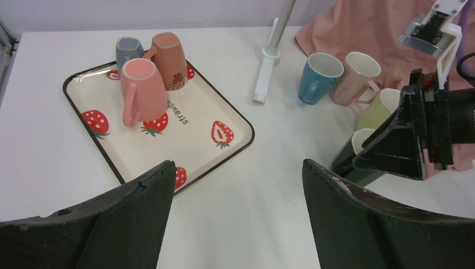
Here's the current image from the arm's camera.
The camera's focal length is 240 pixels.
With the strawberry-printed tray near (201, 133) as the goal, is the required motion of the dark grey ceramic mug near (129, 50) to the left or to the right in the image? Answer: right
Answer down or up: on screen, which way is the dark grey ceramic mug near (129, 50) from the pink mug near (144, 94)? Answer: up
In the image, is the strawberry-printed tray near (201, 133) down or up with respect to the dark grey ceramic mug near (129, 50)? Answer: down
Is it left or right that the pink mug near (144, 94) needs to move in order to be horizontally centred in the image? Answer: right
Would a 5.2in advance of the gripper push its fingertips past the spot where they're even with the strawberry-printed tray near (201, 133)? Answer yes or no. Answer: No
